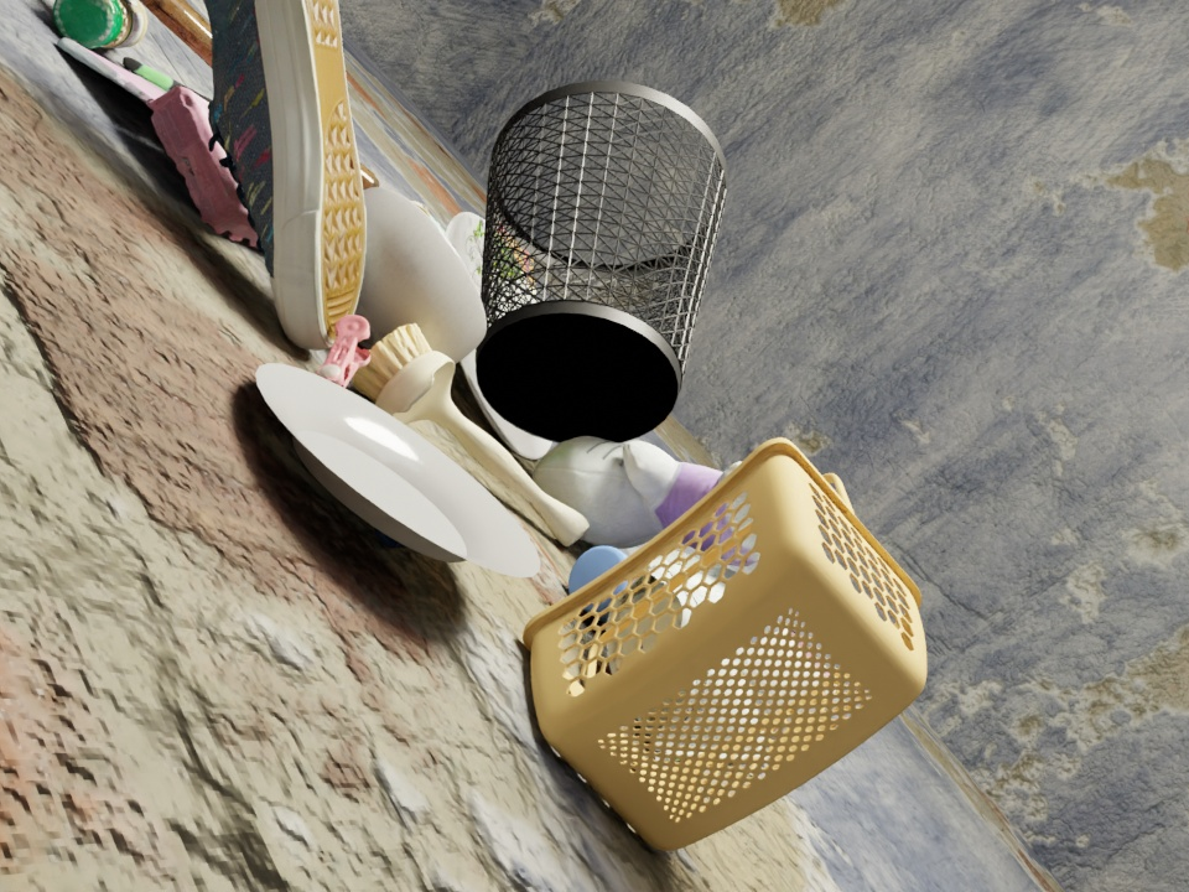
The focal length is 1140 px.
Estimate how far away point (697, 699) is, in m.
0.78
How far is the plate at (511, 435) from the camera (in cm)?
102.7
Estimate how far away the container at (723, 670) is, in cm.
60.0
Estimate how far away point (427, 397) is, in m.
0.75
